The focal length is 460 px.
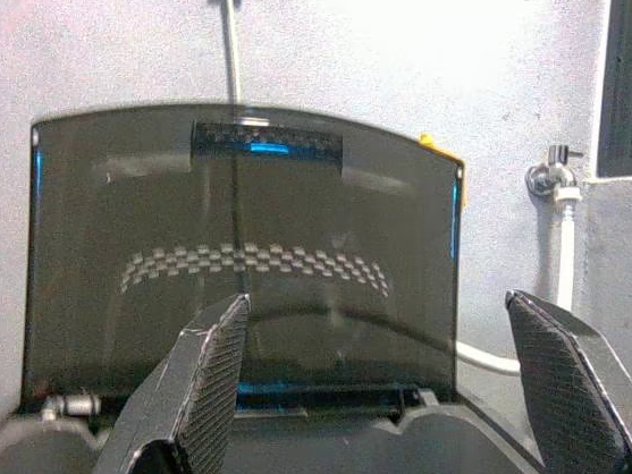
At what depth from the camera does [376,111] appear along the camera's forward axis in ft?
2.133

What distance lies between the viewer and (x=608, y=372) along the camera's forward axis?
76mm

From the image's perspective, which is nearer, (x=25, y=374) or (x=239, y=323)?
(x=239, y=323)

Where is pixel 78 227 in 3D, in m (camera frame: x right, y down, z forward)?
(-0.201, -0.008, 0.392)

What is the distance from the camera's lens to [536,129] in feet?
2.411

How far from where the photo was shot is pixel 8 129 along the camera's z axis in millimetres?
520

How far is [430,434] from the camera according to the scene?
443mm

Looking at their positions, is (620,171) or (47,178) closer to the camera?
(47,178)

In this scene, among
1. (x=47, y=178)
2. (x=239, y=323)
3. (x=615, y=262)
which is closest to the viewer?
(x=239, y=323)

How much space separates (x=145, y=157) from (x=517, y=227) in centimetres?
56.8

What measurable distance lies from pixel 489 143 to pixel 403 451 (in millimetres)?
477

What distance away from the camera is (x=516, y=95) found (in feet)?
2.374

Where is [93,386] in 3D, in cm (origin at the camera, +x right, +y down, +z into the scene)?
(-19.7, 13.2, 40.6)

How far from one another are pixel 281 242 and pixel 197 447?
37.6 cm

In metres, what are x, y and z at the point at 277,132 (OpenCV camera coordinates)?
(-0.035, -0.097, 0.429)

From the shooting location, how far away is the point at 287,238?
451 millimetres

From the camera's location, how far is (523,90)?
2.388 feet

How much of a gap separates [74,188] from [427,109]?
0.487 metres

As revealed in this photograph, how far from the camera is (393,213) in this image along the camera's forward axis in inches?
18.74

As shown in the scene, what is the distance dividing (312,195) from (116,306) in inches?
8.13

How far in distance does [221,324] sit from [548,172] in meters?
0.737

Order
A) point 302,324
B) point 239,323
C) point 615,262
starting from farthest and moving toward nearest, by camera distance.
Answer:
point 615,262
point 302,324
point 239,323
